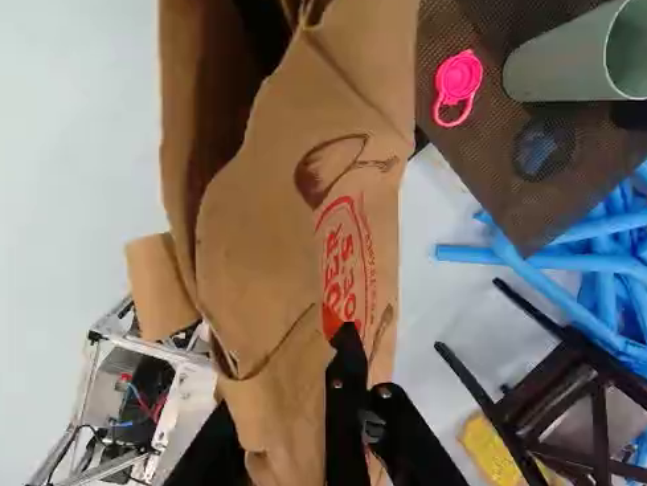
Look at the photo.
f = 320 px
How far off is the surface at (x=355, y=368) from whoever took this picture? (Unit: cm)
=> 14.0 centimeters
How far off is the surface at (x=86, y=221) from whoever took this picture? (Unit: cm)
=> 107.2 centimeters
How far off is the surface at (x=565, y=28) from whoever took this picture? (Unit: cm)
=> 32.5 centimeters
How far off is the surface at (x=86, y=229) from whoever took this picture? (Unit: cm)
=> 108.0 centimeters
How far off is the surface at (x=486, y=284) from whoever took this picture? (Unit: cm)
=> 129.0 centimeters
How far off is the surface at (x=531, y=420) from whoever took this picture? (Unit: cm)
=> 91.9 centimeters
